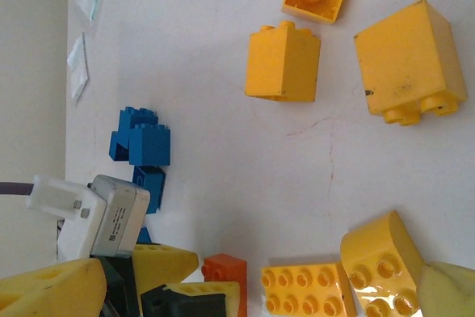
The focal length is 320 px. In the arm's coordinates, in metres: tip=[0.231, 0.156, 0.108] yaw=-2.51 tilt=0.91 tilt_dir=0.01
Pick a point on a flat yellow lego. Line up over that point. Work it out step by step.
Flat yellow lego: pixel (311, 293)
Spot straight below the gripper: (385, 234)
Error right in the picture ~ -0.049 m
Error up in the picture ~ -0.045 m
Picture right, in the arm's axes = (cos(yaw), sin(yaw)) = (cos(-2.51), sin(-2.51)) = (-0.807, -0.590)
Picture up, in the arm's axes = (-sin(yaw), cos(yaw)) = (0.590, -0.807)
Move = error right * picture right + error up * picture up = -0.049 * (-0.807, -0.590) + (-0.045) * (0.590, -0.807) = (0.013, 0.065) m
New position = tip + move = (0.231, 0.156) + (0.013, 0.065) = (0.244, 0.221) m
Distance to move = sqrt(0.013**2 + 0.065**2) = 0.066 m
Already lined up (within 0.02 m)? 0.066 >= 0.02, so no
